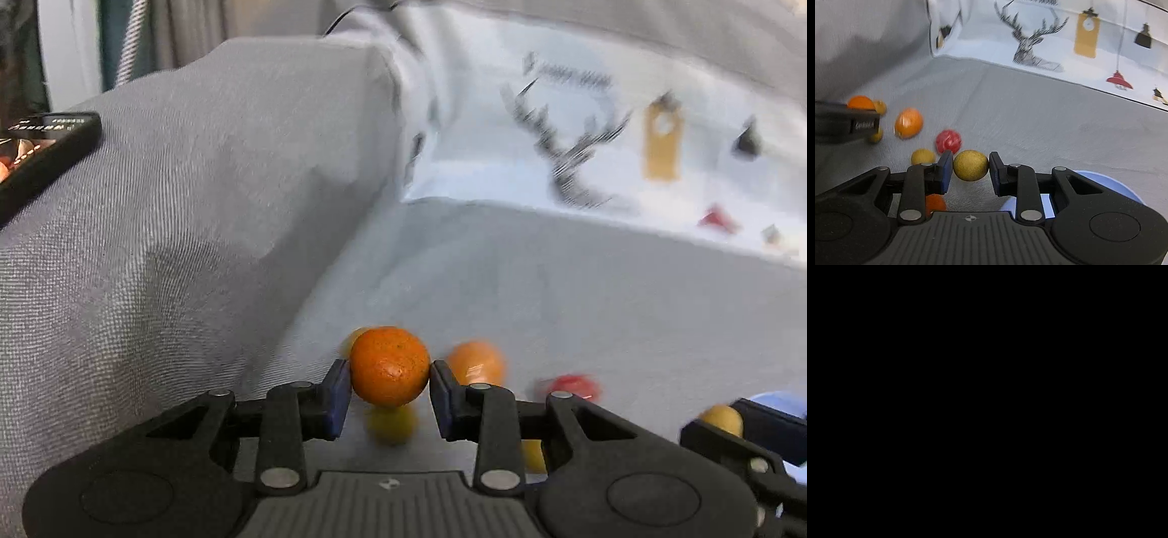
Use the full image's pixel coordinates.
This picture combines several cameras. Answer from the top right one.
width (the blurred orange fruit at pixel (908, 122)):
4.4 cm.
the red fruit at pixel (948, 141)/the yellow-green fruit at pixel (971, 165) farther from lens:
The red fruit.
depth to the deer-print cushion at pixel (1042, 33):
48.8 cm.
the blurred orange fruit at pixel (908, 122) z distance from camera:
25.5 cm.
